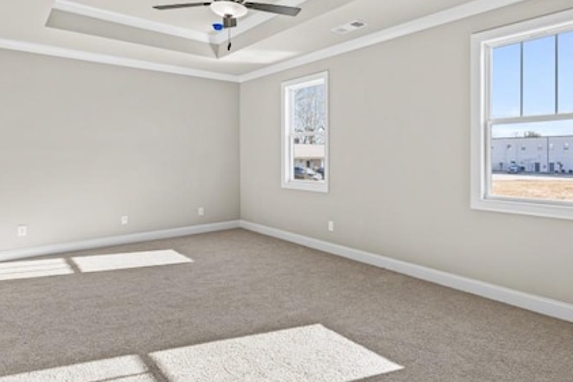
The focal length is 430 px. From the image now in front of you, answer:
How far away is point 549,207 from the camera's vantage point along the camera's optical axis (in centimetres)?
335

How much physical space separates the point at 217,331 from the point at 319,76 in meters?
3.51

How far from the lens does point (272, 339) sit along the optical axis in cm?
306

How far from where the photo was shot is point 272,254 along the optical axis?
543cm

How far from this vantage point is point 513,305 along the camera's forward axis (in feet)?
11.8

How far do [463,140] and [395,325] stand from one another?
181 centimetres

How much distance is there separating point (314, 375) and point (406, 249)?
7.69ft

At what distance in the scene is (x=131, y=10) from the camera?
478 cm

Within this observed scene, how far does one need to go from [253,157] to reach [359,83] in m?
2.53

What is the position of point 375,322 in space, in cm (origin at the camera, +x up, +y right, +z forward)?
(-98, 67, 330)

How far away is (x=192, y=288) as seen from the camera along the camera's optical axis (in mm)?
4151

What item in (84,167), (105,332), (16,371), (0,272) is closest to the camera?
(16,371)

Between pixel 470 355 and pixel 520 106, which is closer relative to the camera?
pixel 470 355

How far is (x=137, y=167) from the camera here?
6179 millimetres

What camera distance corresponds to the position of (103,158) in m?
5.89

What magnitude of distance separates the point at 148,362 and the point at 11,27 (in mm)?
3861

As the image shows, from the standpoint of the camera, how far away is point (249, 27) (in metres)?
5.16

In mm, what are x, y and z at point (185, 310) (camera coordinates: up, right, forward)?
(-958, -812, 3602)

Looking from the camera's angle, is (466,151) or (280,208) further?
(280,208)

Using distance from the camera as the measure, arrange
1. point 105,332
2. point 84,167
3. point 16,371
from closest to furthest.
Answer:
point 16,371
point 105,332
point 84,167

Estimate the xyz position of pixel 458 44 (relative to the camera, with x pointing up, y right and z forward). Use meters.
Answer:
(1.36, 1.60, 3.90)

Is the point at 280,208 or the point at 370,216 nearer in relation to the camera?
the point at 370,216

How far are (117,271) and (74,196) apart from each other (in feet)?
4.97
